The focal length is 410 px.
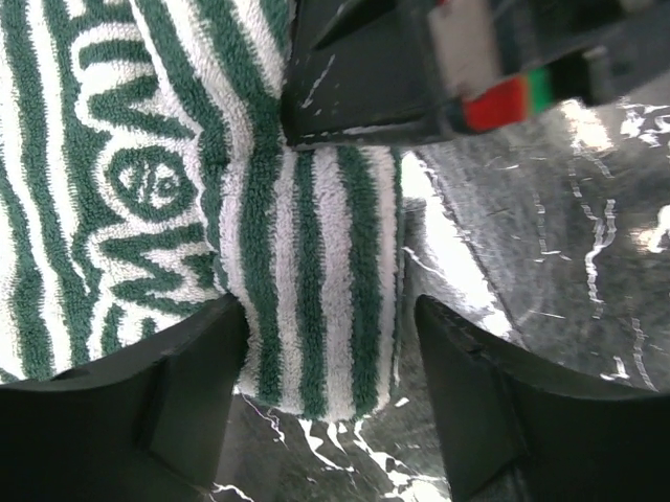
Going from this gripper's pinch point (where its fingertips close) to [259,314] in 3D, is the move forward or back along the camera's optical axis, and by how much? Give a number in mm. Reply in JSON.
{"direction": "back", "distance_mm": 19}

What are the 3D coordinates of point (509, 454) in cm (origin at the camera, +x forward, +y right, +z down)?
(7.3, 3.1, 3.6)

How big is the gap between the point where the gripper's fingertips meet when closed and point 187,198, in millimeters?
68

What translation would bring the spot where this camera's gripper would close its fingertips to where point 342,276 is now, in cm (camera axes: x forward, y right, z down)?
(-2.6, 0.4, -1.3)

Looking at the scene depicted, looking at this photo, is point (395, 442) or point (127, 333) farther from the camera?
point (395, 442)

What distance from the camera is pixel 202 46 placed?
0.343ft

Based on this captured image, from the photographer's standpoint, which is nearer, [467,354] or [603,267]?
[467,354]

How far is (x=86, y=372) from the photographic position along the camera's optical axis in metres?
0.075

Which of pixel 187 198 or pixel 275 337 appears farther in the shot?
pixel 187 198

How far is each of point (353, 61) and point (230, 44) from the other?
4.2cm

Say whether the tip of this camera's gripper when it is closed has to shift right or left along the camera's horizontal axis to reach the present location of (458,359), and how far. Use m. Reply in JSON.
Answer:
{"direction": "right", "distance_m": 0.032}

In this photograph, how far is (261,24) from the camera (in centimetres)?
10.0

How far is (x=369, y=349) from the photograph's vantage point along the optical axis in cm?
13.1

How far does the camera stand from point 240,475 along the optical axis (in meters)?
0.195

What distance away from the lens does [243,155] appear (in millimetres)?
119

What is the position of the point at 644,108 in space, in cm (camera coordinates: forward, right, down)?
(15.6, 11.9, -5.7)

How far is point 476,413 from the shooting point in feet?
0.291

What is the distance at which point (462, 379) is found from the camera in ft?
0.326

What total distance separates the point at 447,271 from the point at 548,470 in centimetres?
11.3

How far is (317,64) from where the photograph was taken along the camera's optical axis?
0.091m

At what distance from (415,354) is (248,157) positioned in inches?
4.38

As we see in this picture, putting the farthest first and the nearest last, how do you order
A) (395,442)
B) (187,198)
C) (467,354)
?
(395,442) > (187,198) > (467,354)

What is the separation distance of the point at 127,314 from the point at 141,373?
10.4cm

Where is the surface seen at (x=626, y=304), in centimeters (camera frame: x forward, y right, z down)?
(17.1, 12.3, 2.1)

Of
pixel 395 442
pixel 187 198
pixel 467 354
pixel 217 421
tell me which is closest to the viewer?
pixel 467 354

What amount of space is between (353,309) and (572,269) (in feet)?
0.337

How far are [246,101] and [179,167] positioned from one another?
5.4cm
